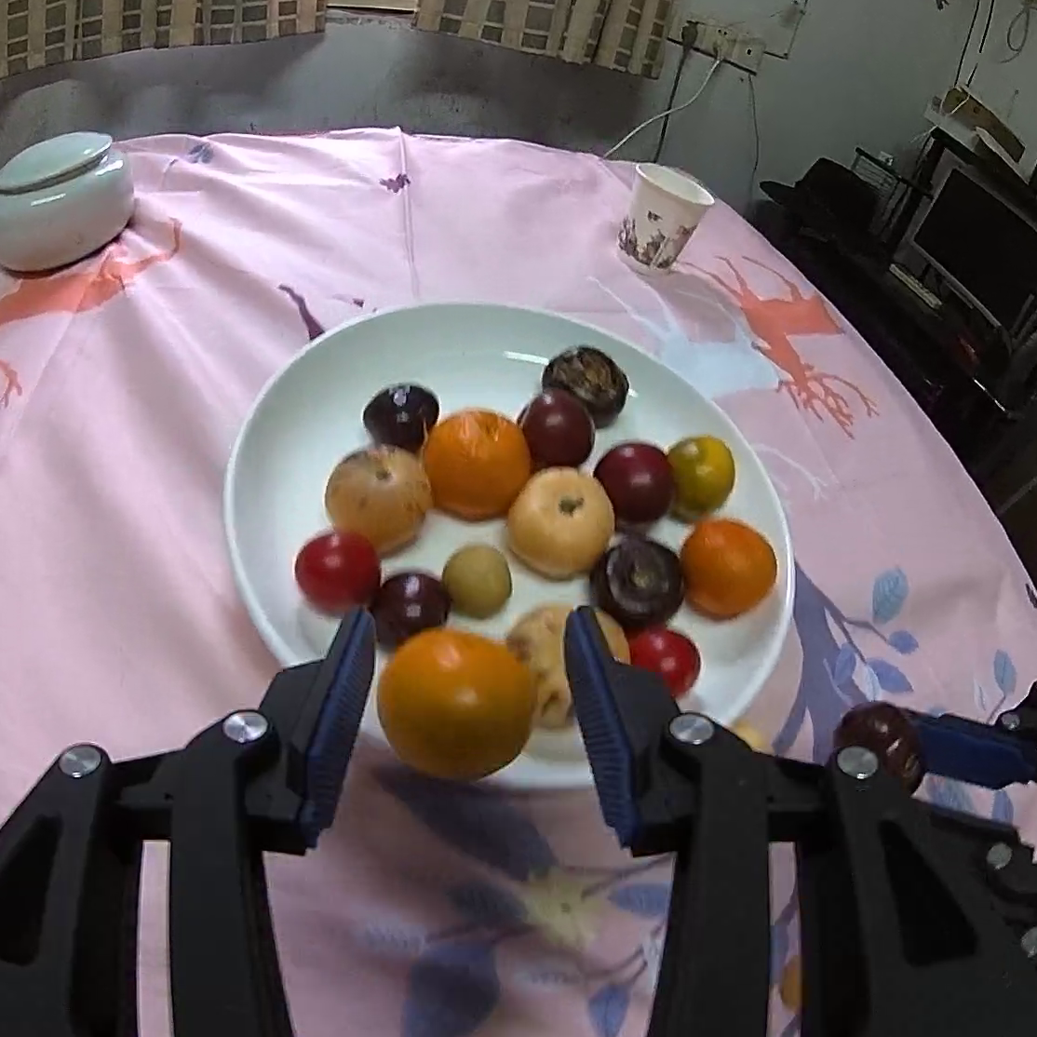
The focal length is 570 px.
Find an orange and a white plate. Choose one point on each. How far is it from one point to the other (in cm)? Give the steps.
Orange: at (477, 456), depth ~ 23.4 cm
White plate: at (481, 355), depth ~ 31.5 cm
Difference in the image plane ~ 5.9 cm
Depth difference = 31.5 - 23.4 = 8.1 cm
Total distance = sqrt(difference in the image plane**2 + depth difference**2) = sqrt(5.9**2 + 8.1**2) = 10.0 cm
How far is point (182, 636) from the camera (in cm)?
19.8
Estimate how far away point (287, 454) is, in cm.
24.4
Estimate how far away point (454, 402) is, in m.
0.299
